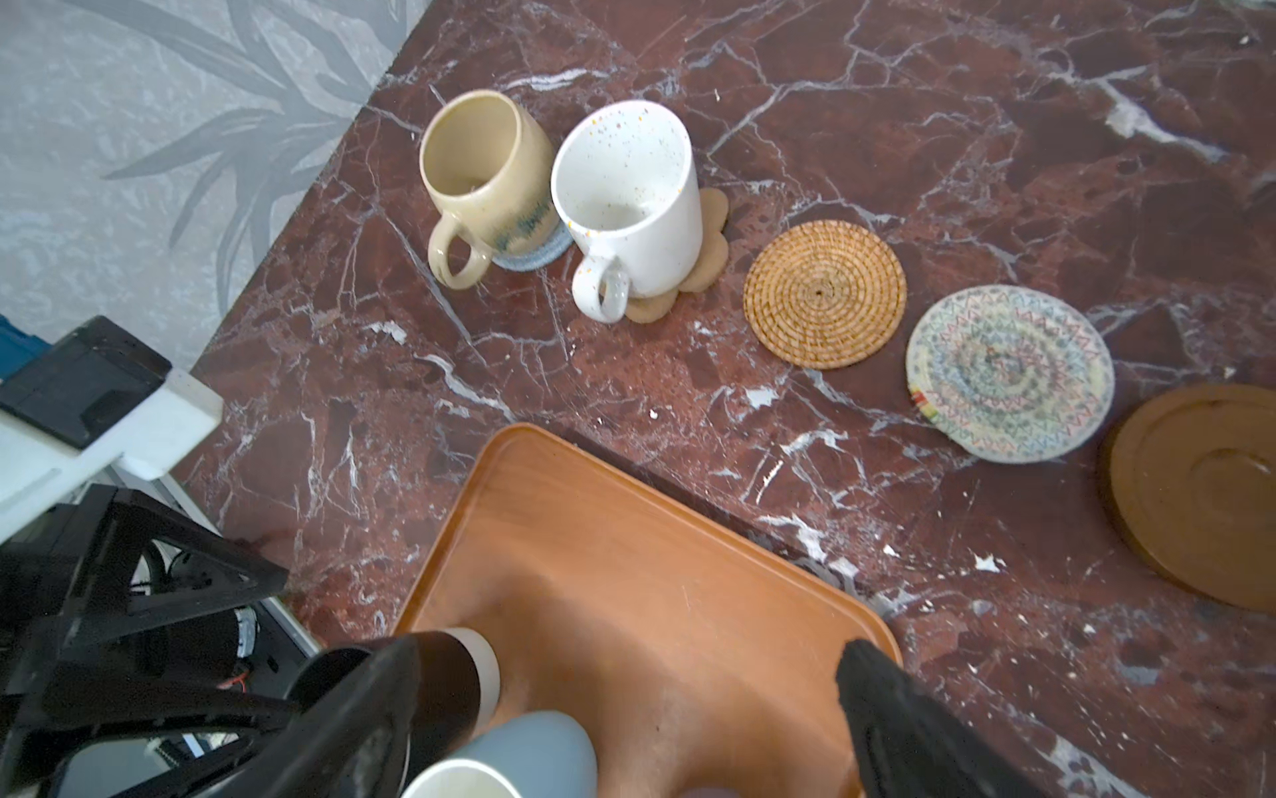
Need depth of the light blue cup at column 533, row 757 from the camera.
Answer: 22.9 cm.
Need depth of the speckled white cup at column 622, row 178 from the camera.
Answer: 33.4 cm.
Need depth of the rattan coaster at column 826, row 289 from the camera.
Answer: 32.1 cm.
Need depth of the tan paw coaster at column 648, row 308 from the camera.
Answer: 35.3 cm.
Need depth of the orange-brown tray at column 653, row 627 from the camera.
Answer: 29.9 cm.
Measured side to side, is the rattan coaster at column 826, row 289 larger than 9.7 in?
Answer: No.
